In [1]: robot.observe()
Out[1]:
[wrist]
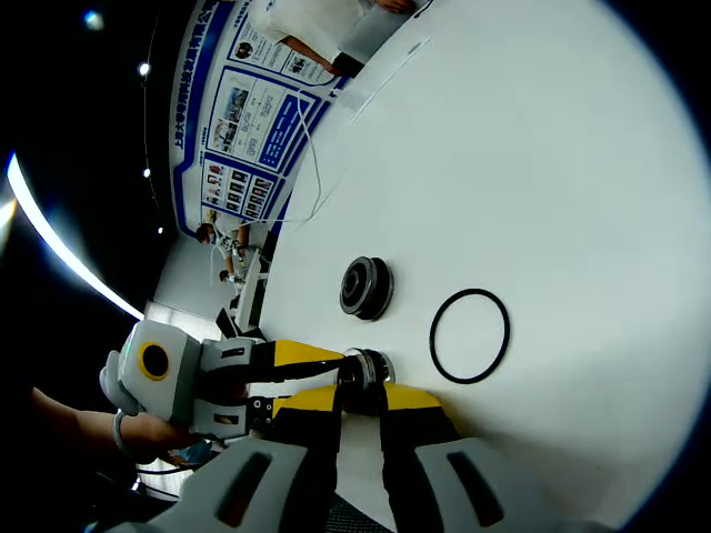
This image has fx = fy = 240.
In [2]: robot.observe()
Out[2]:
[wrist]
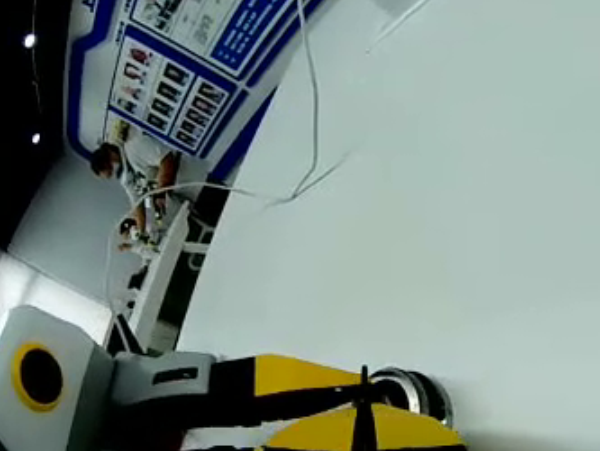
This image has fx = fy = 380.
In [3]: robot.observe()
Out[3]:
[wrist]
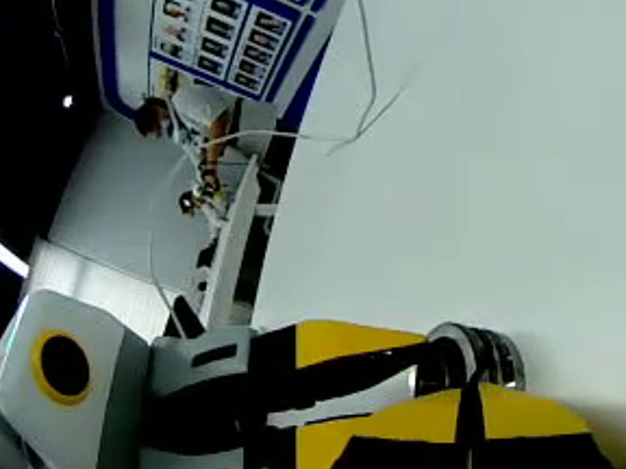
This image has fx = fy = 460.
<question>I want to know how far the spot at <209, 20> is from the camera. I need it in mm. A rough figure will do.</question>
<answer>About 2983 mm</answer>
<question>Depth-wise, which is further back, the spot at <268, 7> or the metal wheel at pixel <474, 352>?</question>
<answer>The spot at <268, 7></answer>
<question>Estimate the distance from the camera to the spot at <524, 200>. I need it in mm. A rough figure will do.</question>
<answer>About 152 mm</answer>
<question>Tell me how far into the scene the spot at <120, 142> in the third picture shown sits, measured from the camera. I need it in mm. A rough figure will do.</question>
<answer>About 4183 mm</answer>
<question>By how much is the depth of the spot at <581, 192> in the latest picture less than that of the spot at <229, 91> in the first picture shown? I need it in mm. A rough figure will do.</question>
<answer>1408 mm</answer>
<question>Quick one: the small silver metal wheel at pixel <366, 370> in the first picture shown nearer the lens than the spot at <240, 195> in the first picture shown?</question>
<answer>Yes</answer>
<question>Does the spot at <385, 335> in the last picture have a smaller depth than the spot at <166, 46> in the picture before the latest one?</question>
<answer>Yes</answer>
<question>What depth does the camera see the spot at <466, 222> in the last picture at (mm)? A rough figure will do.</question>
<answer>About 187 mm</answer>
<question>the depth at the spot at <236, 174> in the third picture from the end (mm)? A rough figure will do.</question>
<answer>About 2565 mm</answer>
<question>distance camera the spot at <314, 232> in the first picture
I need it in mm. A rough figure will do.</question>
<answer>About 366 mm</answer>
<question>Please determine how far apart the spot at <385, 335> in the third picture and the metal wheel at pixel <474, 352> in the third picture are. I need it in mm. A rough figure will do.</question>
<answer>About 34 mm</answer>
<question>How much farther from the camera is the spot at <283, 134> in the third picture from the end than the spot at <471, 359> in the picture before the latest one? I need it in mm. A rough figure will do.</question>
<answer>1994 mm</answer>
